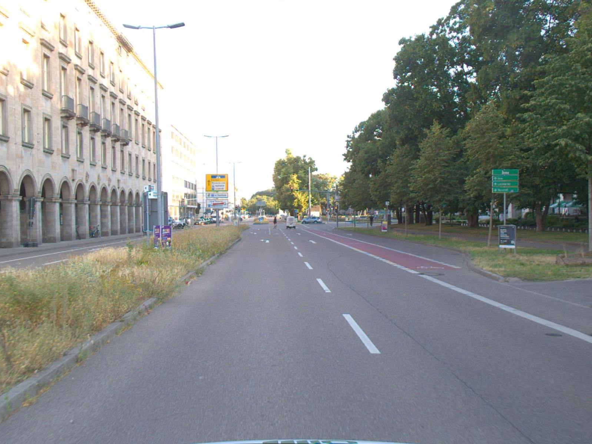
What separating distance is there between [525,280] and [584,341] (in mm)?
8707

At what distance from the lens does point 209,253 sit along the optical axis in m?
23.8

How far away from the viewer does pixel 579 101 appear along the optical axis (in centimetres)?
2060

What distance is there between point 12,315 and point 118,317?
187 centimetres

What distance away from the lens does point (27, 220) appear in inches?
1580

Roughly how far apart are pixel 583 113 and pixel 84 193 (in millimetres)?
41076

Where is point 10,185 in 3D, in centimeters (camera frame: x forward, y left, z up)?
(3623, 1752, 214)

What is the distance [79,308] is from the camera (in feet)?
24.2

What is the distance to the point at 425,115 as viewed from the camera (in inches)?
2246

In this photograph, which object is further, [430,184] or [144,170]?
[144,170]

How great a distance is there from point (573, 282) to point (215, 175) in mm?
40547

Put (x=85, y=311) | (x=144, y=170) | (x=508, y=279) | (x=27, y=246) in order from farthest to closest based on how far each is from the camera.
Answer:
1. (x=144, y=170)
2. (x=27, y=246)
3. (x=508, y=279)
4. (x=85, y=311)

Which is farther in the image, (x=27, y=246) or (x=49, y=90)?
(x=49, y=90)

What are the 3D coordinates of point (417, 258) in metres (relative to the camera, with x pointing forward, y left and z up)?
(24.86, -5.03, -1.43)

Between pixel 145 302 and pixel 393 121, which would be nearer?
pixel 145 302

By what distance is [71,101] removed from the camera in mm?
46301

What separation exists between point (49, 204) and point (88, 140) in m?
9.80

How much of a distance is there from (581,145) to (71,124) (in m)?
39.4

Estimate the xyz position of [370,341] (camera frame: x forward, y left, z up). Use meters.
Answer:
(7.77, -0.96, -1.48)

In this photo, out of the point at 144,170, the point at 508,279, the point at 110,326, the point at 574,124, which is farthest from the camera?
the point at 144,170

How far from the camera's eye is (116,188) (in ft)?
201

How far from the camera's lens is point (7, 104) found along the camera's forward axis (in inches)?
1404

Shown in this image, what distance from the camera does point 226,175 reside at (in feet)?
174
